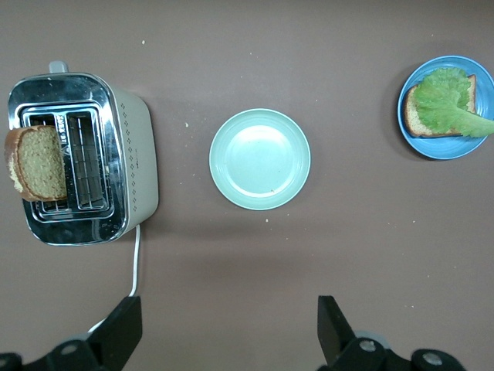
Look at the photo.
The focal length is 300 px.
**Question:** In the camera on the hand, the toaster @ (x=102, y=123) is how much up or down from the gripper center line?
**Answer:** up by 131 millimetres

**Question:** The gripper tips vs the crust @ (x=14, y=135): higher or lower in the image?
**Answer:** lower

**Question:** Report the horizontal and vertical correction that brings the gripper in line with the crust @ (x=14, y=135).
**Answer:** left by 291 millimetres and up by 111 millimetres

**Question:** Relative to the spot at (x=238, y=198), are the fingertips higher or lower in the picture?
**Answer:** lower

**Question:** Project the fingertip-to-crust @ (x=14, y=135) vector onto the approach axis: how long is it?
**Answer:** ~225 millimetres

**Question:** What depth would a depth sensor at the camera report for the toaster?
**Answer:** ~418 millimetres

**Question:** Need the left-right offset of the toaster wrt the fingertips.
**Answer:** left by 197 millimetres

